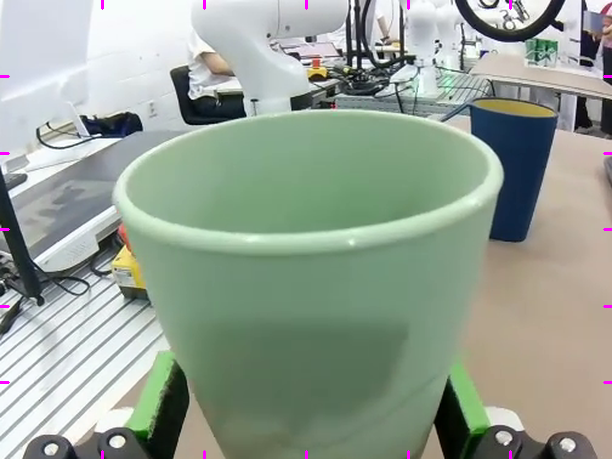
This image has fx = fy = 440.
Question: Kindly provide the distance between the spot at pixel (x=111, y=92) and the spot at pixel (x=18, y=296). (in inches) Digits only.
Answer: 93.3

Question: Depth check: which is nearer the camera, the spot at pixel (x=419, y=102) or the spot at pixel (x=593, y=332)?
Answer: spot at pixel (x=593, y=332)

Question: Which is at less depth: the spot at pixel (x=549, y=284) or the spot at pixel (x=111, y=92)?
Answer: spot at pixel (x=549, y=284)

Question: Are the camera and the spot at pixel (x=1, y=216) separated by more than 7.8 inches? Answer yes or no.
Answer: yes

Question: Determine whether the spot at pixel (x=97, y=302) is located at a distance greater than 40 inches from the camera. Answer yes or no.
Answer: no

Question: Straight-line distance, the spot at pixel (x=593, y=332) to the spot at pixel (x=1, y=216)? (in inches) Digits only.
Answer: 23.1

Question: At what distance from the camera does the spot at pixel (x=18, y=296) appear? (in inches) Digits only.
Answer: 22.6

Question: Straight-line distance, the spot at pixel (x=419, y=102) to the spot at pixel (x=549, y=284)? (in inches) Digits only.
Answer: 56.0

